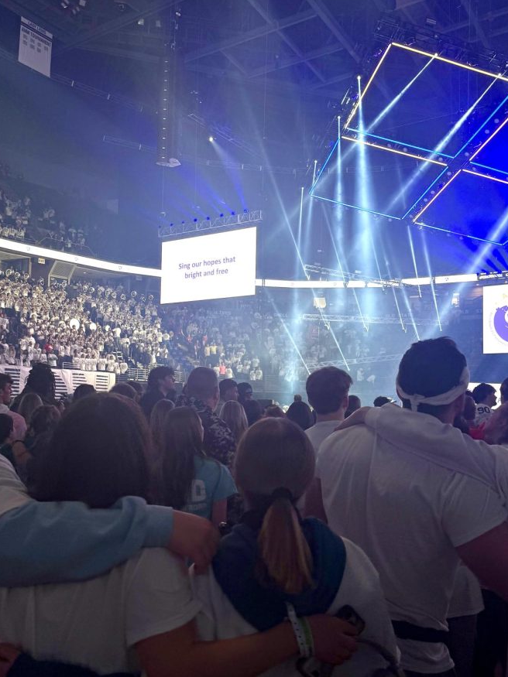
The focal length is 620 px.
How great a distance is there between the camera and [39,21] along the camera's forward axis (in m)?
14.5

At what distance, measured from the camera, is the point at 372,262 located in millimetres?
20721

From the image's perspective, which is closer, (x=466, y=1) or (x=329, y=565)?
(x=329, y=565)

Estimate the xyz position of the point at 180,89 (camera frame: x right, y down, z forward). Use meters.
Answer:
(-1.47, -5.04, 12.63)

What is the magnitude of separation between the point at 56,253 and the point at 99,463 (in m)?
19.2

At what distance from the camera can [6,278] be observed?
18015mm

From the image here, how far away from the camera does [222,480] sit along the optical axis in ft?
9.06

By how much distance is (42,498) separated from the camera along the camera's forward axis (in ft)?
4.27

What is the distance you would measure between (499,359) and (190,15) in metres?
12.0

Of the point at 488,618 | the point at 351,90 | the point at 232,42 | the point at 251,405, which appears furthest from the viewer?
the point at 232,42

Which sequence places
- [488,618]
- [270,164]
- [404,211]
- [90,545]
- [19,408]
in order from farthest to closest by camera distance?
[270,164]
[404,211]
[19,408]
[488,618]
[90,545]

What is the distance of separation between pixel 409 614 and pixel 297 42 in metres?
15.4

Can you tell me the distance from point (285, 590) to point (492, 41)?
1555 cm

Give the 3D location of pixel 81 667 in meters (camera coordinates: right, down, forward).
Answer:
(-0.33, 0.64, 1.19)

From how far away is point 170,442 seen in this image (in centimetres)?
268

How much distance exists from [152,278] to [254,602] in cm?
2317

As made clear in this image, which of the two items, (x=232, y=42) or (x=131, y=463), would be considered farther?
(x=232, y=42)

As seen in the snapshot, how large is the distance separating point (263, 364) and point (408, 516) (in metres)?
17.8

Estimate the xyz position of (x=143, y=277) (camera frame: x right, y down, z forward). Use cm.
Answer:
(-426, -236, 2403)

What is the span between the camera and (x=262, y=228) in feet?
74.0

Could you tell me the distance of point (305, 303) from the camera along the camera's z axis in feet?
74.5

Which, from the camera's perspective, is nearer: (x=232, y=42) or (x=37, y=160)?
(x=232, y=42)

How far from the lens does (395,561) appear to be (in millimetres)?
1611
